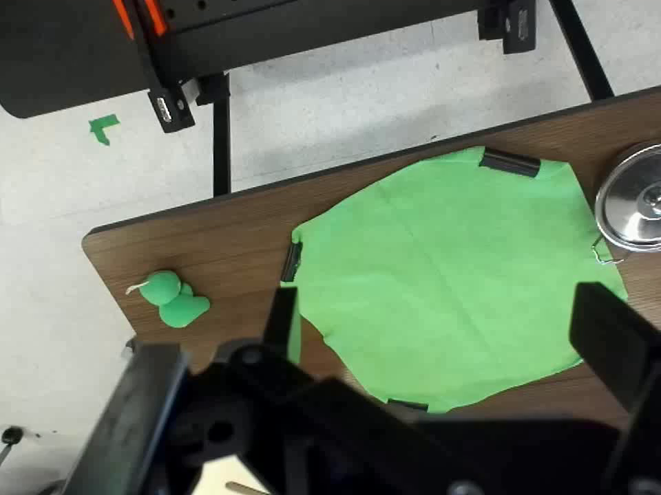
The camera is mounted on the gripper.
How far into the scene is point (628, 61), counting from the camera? About 100 centimetres.
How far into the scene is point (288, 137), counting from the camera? About 115 centimetres.
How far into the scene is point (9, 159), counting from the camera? About 126 centimetres.
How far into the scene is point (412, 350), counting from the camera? About 55 centimetres.
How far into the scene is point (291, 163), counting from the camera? About 119 centimetres.
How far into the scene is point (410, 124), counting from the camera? About 111 centimetres.
